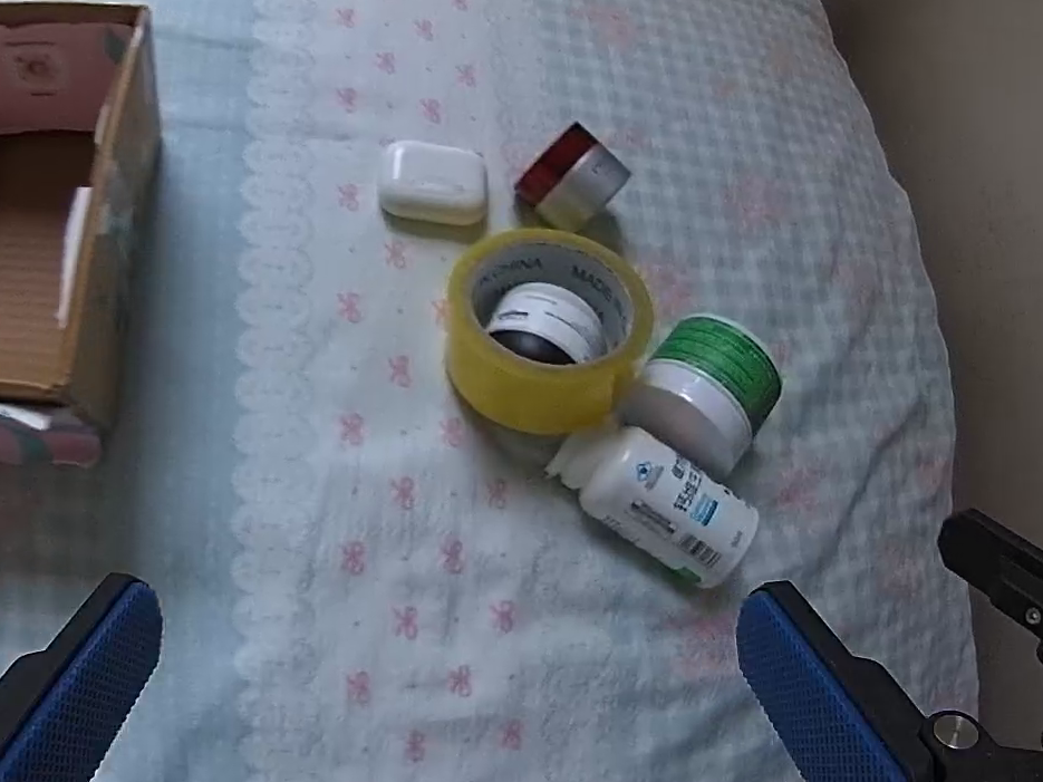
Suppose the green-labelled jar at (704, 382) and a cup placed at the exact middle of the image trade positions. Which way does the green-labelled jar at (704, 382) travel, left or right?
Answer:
left
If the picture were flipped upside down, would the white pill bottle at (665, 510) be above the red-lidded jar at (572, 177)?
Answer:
yes
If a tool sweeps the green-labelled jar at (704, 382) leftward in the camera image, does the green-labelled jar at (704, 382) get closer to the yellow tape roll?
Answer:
yes
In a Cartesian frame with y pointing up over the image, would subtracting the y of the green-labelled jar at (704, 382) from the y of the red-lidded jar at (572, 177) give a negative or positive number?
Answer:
positive
